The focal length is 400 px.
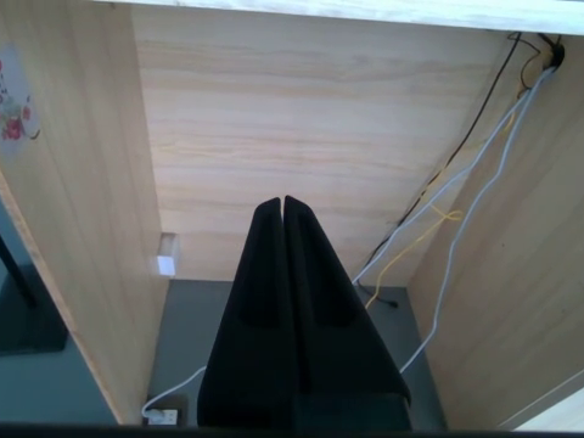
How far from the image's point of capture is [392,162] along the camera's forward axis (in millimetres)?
924

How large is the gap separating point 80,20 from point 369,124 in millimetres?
564

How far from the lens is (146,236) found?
839mm

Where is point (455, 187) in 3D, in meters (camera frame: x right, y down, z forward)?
(0.373, -0.070, 0.971)

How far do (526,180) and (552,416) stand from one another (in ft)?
1.342

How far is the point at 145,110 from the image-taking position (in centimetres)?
77.0

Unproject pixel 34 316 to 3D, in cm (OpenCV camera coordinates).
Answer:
(-64.7, 24.7, 95.7)

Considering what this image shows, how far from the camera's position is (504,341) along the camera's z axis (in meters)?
0.814

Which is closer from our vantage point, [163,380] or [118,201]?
[118,201]

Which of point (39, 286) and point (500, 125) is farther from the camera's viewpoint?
point (39, 286)

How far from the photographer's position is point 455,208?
3.274 feet

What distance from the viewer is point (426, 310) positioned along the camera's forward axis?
3.586ft

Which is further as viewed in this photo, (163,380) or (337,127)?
(163,380)

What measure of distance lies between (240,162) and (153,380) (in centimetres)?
57.2

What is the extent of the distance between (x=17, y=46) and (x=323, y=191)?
0.707 meters

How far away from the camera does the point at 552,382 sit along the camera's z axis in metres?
0.696

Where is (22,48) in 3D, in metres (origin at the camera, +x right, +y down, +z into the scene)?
(-0.244, -0.155, 0.347)

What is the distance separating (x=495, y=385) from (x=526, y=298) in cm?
19.1

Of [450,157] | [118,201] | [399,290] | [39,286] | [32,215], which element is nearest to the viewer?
[32,215]

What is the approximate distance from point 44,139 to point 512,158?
802 millimetres

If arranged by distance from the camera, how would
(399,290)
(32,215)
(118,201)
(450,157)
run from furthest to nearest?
1. (399,290)
2. (450,157)
3. (118,201)
4. (32,215)

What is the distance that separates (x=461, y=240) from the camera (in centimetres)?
96.5

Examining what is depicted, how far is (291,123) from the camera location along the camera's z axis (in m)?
0.830
